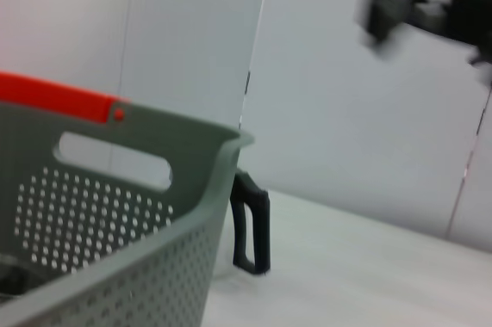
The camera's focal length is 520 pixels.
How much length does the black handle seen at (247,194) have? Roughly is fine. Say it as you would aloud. Ten centimetres.
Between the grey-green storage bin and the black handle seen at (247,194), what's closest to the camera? The grey-green storage bin.
